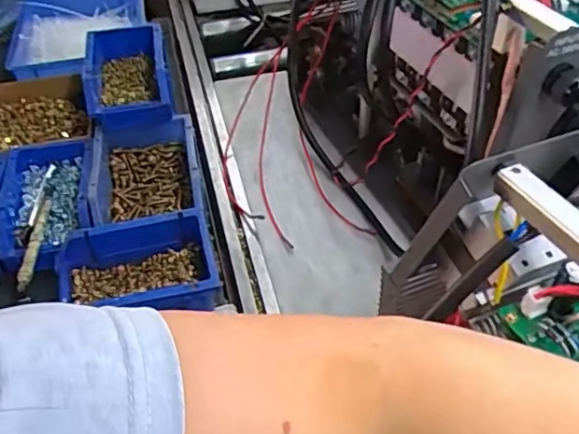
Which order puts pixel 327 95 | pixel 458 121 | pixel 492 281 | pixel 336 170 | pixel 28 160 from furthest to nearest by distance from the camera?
1. pixel 327 95
2. pixel 336 170
3. pixel 28 160
4. pixel 458 121
5. pixel 492 281

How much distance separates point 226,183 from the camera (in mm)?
809

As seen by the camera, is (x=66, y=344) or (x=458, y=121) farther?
(x=458, y=121)

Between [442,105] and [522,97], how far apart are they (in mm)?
161

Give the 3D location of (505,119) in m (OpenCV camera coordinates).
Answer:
(0.183, -0.083, 0.514)

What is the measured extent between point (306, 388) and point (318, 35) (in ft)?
2.387

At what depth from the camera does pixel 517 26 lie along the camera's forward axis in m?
0.525

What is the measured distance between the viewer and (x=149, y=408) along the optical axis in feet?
0.639

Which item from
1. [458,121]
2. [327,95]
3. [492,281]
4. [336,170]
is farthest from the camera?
[327,95]

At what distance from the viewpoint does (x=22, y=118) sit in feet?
2.631

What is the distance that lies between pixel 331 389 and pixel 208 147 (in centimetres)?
67.1

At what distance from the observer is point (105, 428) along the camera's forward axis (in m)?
0.188

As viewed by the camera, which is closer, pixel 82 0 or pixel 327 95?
pixel 327 95

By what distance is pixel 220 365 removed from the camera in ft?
0.678

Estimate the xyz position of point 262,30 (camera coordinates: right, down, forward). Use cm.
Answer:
(-5.3, -36.7, 116.1)

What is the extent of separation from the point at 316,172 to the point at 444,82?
0.681 feet

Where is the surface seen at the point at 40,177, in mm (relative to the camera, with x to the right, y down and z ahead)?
(-306, -48, 710)

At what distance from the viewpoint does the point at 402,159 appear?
2.630ft

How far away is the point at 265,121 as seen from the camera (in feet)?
2.822

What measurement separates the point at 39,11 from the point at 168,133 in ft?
1.617

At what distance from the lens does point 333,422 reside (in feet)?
0.688

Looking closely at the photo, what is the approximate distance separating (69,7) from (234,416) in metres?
1.017

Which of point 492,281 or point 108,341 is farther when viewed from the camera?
point 492,281
